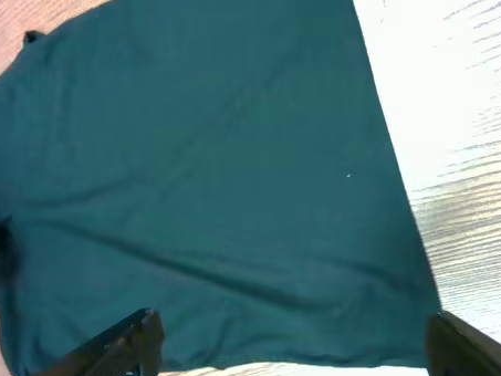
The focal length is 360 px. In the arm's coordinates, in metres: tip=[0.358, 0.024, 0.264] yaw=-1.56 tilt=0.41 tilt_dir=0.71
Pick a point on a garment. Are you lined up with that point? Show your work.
Garment: pixel (168, 153)
Spot straight below the gripper: (369, 202)
Error right in the image ≈ -0.231 m
Error up in the image ≈ 0.047 m
Image right, in the arm's axes = (cos(yaw), sin(yaw)) = (cos(-1.56), sin(-1.56)) = (0.011, -1.000)
Image up, in the arm's axes = (-sin(yaw), cos(yaw)) = (1.000, 0.011)
Move = error right × image right + error up × image up = -0.231 × (0.011, -1.000) + 0.047 × (1.000, 0.011) = (0.044, 0.232) m
Target = tip + move = (0.358, 0.024) + (0.044, 0.232) = (0.402, 0.256) m
Distance to move = √(0.044² + 0.232²) = 0.236 m
Lined up (within 0.02 m)? 0.236 ≥ 0.02, so no
